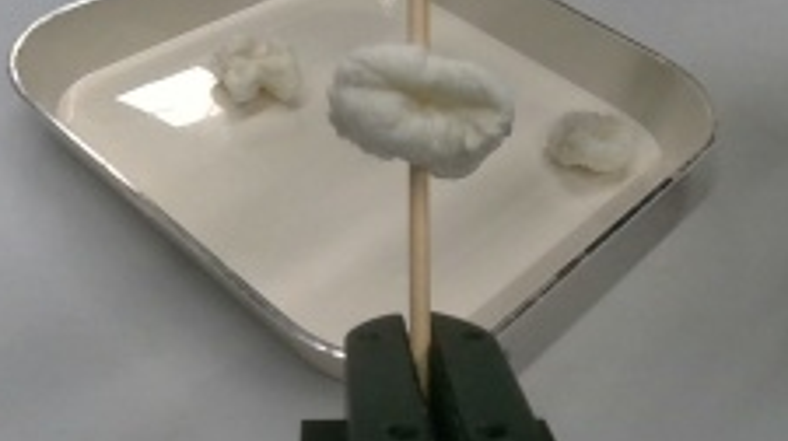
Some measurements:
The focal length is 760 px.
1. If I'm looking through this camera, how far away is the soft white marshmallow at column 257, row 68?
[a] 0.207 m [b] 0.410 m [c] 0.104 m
a
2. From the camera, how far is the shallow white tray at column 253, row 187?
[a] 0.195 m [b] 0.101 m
a
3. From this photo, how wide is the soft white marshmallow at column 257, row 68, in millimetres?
16 mm.
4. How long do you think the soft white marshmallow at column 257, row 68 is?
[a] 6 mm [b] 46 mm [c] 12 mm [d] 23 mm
d
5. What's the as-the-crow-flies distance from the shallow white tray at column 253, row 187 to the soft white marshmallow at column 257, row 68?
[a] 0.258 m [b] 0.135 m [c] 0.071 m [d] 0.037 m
d
